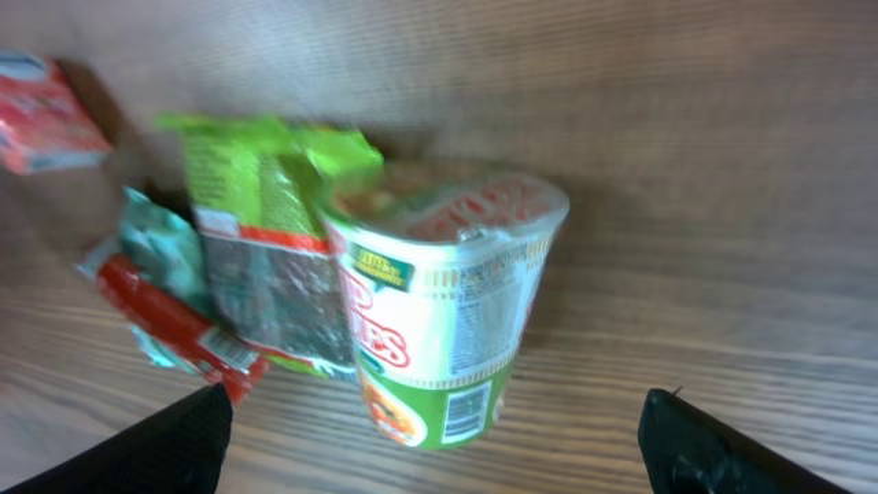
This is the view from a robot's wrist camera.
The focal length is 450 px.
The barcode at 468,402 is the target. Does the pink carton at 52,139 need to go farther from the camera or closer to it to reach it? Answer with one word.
Closer.
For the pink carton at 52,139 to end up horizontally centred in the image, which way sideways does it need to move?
Right.
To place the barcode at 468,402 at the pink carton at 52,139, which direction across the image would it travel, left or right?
Left.
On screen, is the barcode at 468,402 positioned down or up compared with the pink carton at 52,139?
Down.
